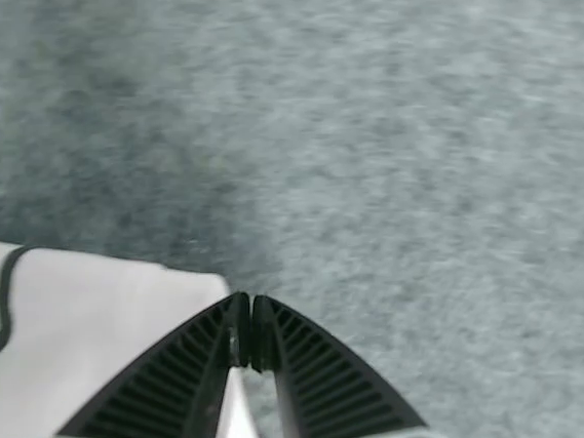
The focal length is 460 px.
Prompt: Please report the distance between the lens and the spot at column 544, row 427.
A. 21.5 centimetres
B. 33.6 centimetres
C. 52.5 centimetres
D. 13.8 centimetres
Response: D

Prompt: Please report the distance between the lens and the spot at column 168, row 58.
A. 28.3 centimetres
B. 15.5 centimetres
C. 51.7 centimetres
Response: B

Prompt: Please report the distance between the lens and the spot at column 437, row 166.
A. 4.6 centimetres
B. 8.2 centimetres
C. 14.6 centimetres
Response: C

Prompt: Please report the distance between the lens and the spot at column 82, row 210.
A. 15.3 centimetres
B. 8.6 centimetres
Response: A

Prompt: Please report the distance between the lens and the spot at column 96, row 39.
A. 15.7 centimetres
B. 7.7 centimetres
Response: A

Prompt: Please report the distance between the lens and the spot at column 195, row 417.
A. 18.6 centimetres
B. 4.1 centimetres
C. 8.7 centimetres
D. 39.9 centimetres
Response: C

